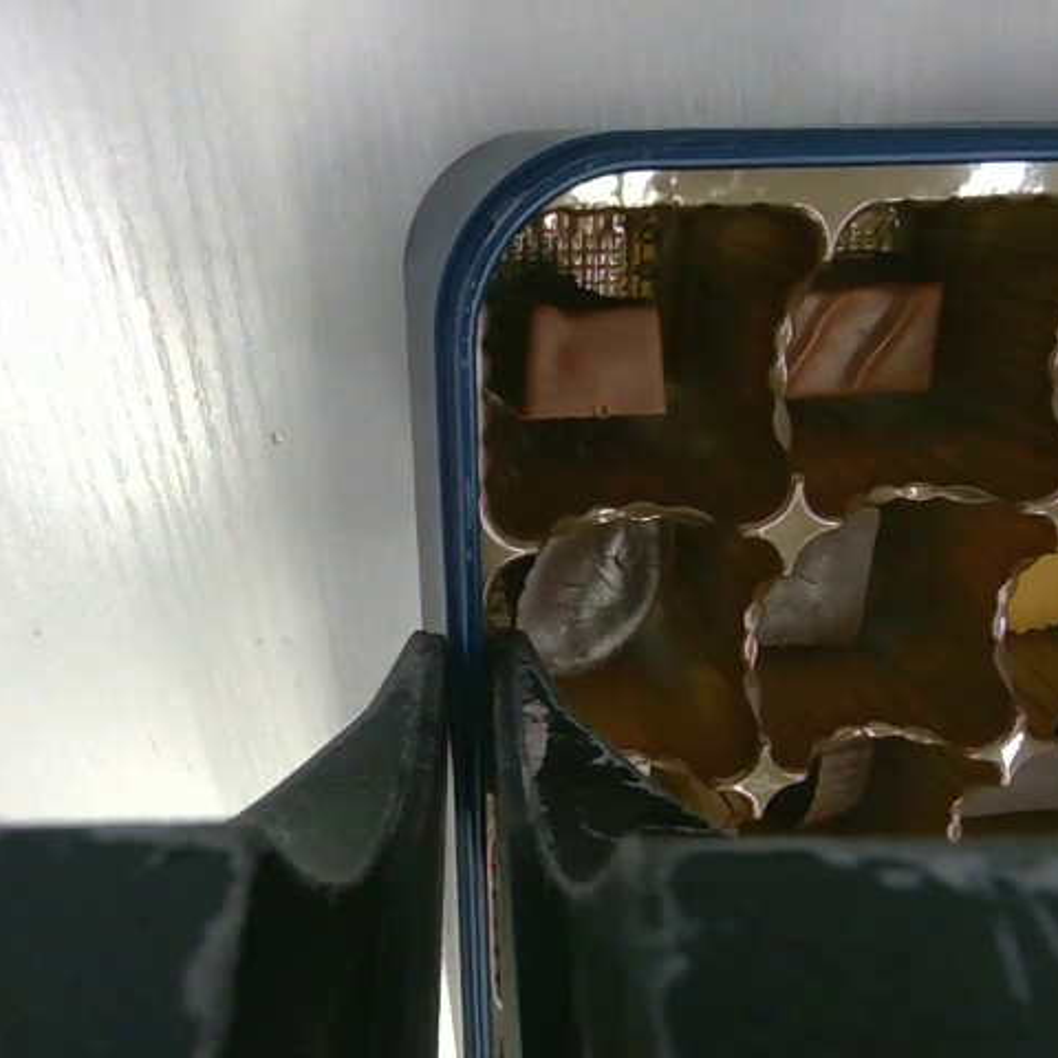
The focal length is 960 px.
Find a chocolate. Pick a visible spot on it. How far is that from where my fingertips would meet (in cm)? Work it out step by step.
Where the fingertips would meet: at (472, 651), depth ≈ 14.9 cm
Chocolate: at (596, 353), depth ≈ 13.4 cm
Forward = object depth − fingertip depth = 13.4 − 14.9 = -1.5 cm
Right of the fingertips ≈ 1.8 cm
Down from the fingertips ≈ -4.4 cm
Total distance = √(forward² + right² + down²) = √((-1.5)² + 1.8² + (-4.4)²) = 5.0 cm
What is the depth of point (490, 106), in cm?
15.1
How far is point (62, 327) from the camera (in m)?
0.15
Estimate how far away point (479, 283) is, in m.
0.10
